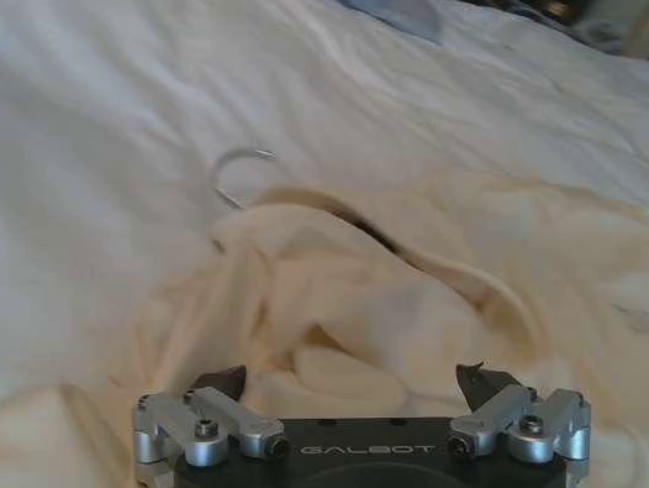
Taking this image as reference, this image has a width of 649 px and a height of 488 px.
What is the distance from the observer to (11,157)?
0.938 ft

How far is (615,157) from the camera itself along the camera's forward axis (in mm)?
813

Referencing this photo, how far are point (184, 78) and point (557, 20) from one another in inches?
93.51

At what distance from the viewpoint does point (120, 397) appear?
0.202 m

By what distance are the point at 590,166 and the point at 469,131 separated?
23.0 cm

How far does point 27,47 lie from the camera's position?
1.232 ft

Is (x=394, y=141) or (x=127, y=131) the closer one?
(x=127, y=131)

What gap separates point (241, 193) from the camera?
0.356 metres

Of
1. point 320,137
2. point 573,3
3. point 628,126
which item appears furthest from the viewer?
point 573,3

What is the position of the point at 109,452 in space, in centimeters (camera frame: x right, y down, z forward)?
(-7.7, 7.5, 17.1)

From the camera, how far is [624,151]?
0.862 m

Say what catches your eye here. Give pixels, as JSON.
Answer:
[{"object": "clothes hanger", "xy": [219, 171]}]

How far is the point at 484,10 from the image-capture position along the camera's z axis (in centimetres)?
155.6

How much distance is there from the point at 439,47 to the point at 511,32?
567mm

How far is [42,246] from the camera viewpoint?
0.250 m

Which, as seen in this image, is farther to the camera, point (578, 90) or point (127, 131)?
point (578, 90)

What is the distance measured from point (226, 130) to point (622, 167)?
684mm

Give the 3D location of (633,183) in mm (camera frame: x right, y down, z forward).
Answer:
(476, -93, 748)
